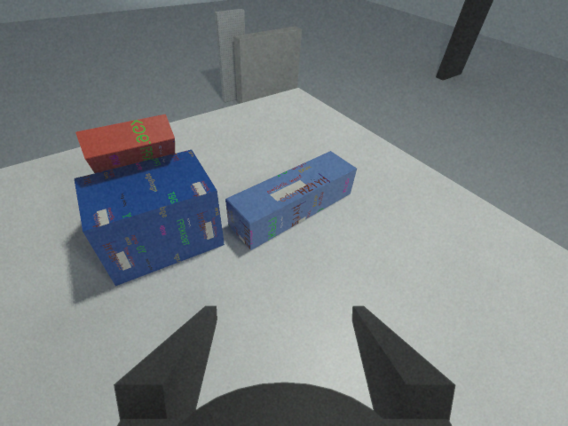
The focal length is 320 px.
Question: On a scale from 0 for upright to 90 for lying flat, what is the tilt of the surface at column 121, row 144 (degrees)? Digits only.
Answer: 57

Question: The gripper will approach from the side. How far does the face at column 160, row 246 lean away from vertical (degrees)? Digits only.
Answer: 0

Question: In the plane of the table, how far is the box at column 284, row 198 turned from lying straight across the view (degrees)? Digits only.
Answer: 39

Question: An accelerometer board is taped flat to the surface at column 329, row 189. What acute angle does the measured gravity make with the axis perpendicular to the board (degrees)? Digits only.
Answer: 90

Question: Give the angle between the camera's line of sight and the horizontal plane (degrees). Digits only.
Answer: 45

